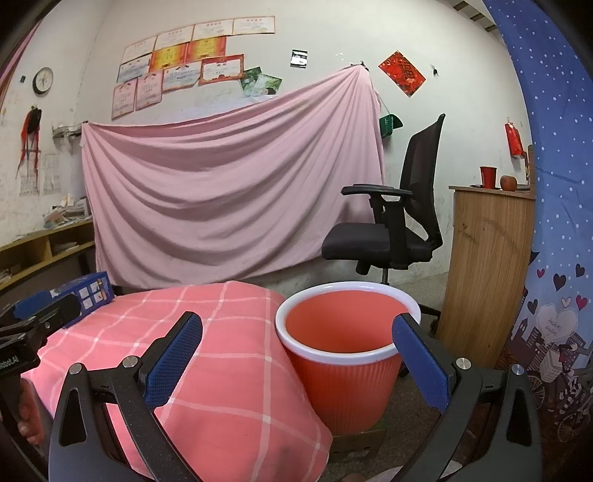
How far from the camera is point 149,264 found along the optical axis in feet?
3.673

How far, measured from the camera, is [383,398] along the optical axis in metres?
0.346

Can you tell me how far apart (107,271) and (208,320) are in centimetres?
118.2

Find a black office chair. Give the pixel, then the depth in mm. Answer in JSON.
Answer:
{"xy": [393, 230], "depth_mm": 656}

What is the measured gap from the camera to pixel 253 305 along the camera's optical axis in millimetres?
433

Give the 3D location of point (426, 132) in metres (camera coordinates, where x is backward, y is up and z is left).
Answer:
(-0.779, 0.501, -0.574)

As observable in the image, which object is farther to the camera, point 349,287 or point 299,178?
point 299,178

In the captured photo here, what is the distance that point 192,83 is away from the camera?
1.015 m

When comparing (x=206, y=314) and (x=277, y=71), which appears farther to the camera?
(x=277, y=71)

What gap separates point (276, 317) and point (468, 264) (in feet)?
2.206

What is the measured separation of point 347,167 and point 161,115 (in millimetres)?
1173

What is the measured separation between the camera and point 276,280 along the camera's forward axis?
1.364m

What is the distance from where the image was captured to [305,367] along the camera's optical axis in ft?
1.059

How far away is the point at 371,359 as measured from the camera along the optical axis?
0.278 metres

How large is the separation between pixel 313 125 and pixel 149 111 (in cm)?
102.0

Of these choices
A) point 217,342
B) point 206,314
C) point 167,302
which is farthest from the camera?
point 167,302

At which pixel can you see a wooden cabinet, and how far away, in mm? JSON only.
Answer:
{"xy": [486, 274], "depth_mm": 536}

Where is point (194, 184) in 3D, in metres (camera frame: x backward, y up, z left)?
(-1.118, 0.342, 0.543)

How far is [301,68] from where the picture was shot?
108.8cm
